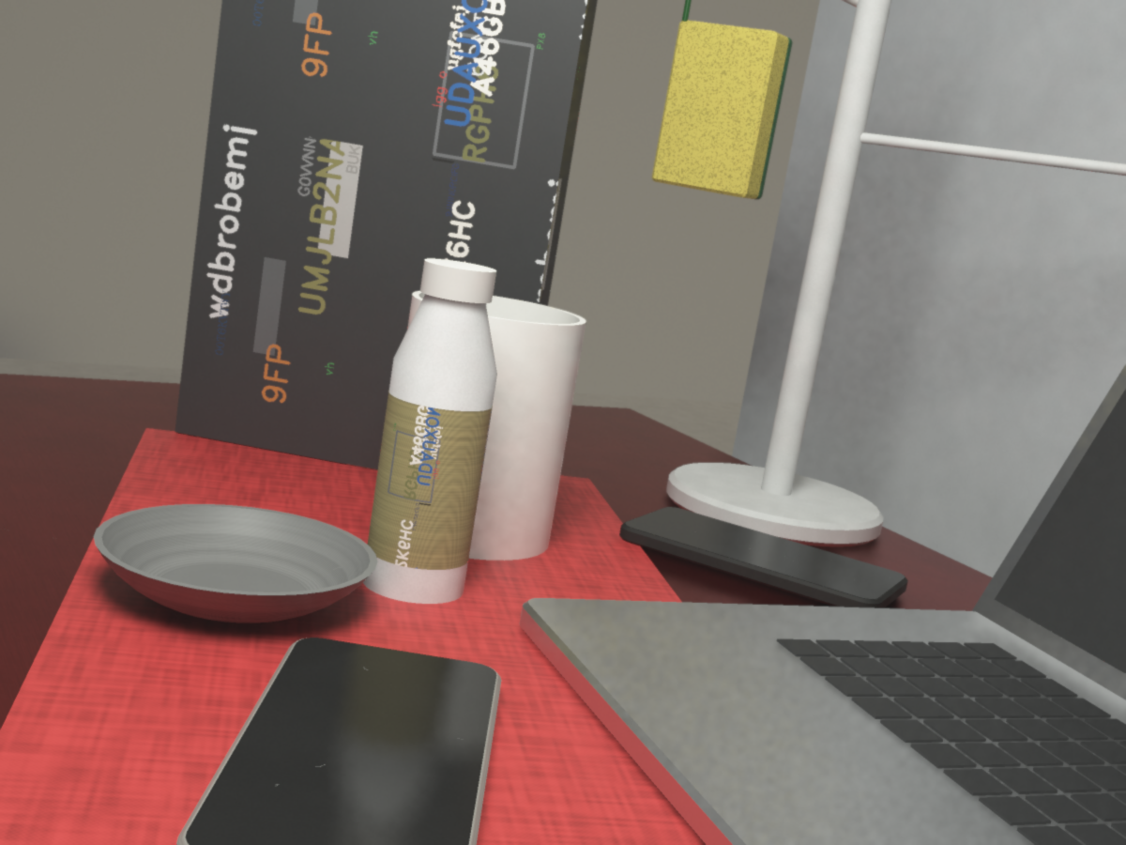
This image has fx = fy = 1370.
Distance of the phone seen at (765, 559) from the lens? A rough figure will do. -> About 69 cm from the camera.
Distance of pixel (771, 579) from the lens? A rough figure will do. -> About 67 cm from the camera.
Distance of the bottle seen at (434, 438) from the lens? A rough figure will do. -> About 56 cm from the camera.
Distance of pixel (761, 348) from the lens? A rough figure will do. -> About 115 cm from the camera.
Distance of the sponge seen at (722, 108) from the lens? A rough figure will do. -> About 83 cm from the camera.
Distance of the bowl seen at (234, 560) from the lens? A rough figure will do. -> About 57 cm from the camera.
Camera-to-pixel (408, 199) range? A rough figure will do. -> The camera is 74 cm from pixel (408, 199).
